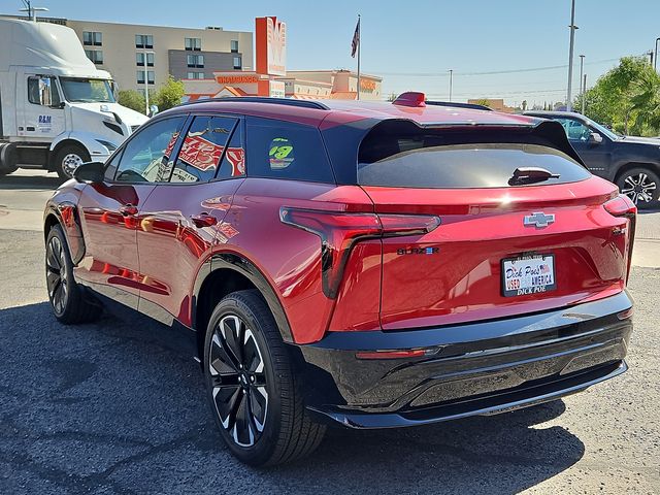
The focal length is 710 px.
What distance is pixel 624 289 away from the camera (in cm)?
349

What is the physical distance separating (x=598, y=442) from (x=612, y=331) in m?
0.68

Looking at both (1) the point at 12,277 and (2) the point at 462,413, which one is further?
(1) the point at 12,277

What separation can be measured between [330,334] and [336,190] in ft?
1.94

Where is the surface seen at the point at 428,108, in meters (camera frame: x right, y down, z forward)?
(0.52, -0.74, 3.74)

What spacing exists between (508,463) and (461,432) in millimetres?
380

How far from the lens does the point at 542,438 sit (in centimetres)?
364

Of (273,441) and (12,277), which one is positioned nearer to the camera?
(273,441)

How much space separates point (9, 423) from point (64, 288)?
186 centimetres

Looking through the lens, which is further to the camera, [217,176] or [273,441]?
[217,176]

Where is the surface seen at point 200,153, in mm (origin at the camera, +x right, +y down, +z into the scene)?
(-723, -527, 3941)

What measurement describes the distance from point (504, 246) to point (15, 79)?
55.8 ft

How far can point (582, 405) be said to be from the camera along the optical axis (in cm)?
407

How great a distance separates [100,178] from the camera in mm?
4938

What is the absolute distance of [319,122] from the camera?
10.7 ft

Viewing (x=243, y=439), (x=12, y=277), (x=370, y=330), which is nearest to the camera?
(x=370, y=330)

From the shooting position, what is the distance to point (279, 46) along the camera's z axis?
43.1 m

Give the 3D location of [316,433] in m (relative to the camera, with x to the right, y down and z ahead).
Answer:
(-0.06, 0.82, 3.11)

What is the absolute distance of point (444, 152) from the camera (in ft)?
10.5

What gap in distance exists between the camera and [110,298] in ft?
15.8

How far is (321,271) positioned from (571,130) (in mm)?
12007

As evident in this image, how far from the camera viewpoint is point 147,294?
429cm

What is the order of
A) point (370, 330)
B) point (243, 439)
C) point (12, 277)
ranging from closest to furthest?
point (370, 330) < point (243, 439) < point (12, 277)
